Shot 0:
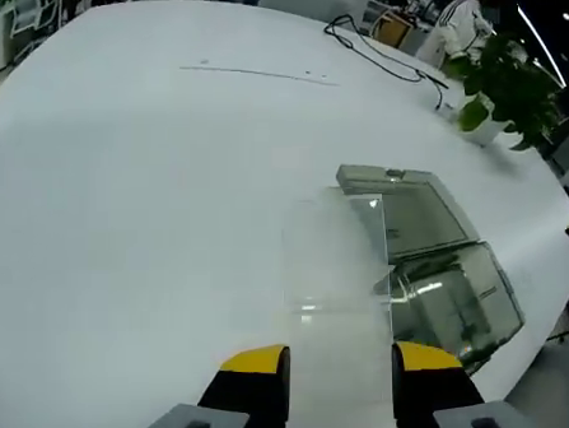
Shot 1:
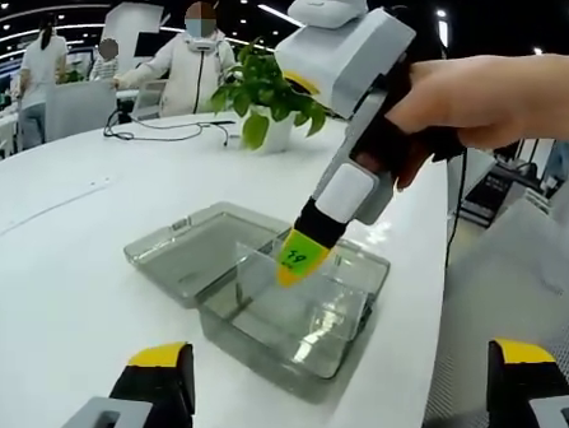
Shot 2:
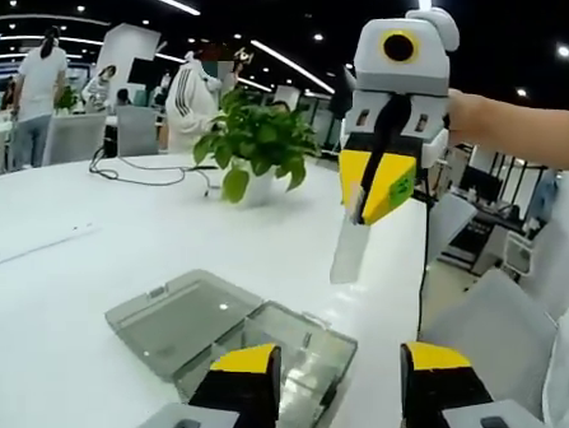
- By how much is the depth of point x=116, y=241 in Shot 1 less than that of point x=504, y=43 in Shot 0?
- 9.6 centimeters
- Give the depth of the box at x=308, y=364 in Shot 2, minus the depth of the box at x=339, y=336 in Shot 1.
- 4.6 centimeters
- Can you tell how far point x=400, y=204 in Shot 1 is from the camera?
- 53.7 centimeters
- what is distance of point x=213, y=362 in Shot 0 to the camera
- 15.8 centimeters
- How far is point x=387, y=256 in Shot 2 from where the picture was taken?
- 61.3 centimeters
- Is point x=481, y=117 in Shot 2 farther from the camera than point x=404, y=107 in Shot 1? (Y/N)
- Y
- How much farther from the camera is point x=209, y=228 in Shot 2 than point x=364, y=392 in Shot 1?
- 38.8 centimeters
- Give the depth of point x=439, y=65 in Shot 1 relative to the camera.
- 10.9 centimeters
